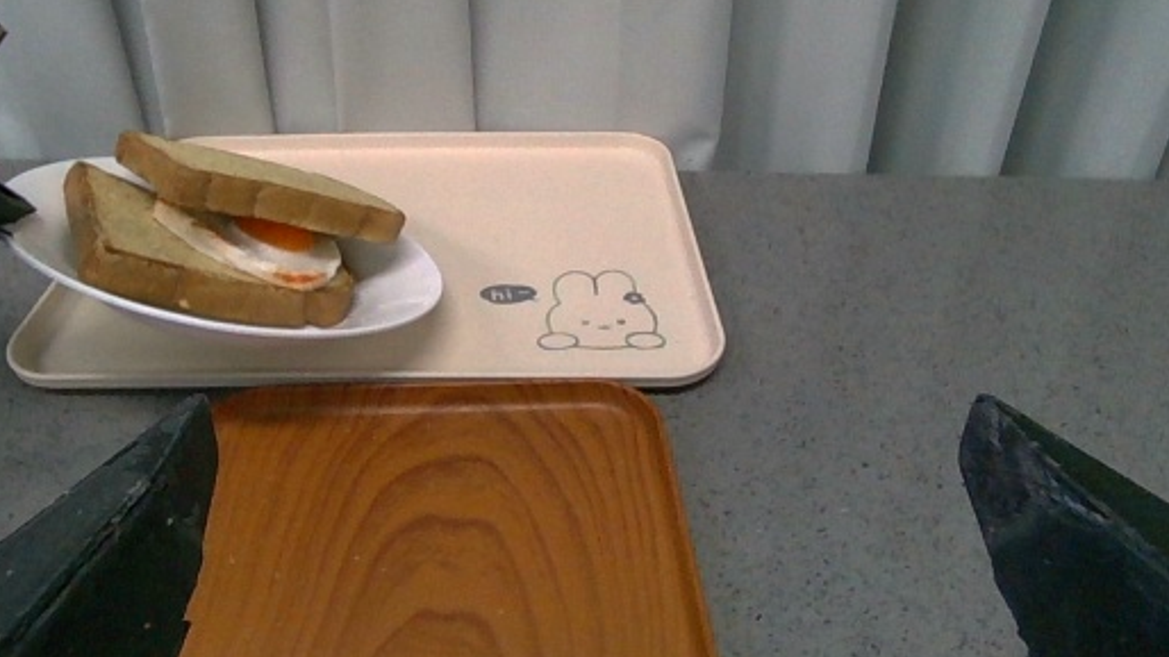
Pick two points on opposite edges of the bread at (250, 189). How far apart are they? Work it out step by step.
Real span ≈ 14.9 cm
Edge pixels: (120, 161), (404, 223)
Apparent span = √((404 − 120)² + (223 − 161)²) = 291 px
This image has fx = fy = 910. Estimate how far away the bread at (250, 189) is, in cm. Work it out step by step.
Distance from the camera = focal length × real span ÷ apparent span = 910 × 14.9 ÷ 291 = 46.6 cm
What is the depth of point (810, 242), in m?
0.58
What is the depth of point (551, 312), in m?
0.51
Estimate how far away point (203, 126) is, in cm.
66.3
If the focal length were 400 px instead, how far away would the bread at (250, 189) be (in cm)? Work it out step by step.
Distance from the camera = focal length × real span ÷ apparent span = 400 × 14.9 ÷ 291 = 20.5 cm
